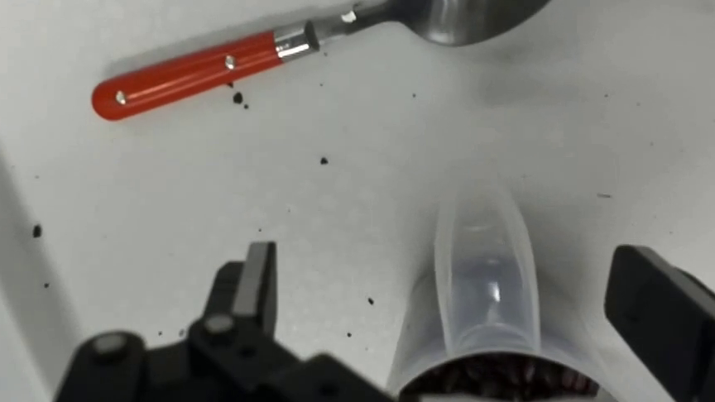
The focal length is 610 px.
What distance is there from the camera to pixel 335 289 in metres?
0.28

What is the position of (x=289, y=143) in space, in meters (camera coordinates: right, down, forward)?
(-0.030, -0.025, 0.260)

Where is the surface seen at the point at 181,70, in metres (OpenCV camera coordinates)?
(-0.072, -0.053, 0.243)

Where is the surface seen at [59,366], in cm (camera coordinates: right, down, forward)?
(-15.5, 8.6, 30.8)

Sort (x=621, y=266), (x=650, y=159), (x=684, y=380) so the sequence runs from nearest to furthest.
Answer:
(x=684, y=380) < (x=621, y=266) < (x=650, y=159)

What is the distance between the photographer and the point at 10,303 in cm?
28.7

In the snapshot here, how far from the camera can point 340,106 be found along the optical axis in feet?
0.82

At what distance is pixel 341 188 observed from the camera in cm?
26.4

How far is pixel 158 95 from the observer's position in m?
0.25

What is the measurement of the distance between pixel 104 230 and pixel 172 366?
0.661ft

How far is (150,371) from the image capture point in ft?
0.34

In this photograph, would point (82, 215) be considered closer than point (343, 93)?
No

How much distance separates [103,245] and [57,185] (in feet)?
0.12

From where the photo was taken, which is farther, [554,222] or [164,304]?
[164,304]

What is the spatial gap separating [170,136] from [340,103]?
0.08 m

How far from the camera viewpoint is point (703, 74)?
9.09 inches

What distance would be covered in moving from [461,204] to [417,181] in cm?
2.1

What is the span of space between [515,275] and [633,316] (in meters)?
0.05

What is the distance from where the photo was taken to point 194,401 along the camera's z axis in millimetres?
110

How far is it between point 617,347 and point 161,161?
21.5 centimetres

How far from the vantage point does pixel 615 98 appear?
23.7 cm

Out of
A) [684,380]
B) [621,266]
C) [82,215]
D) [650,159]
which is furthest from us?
[82,215]
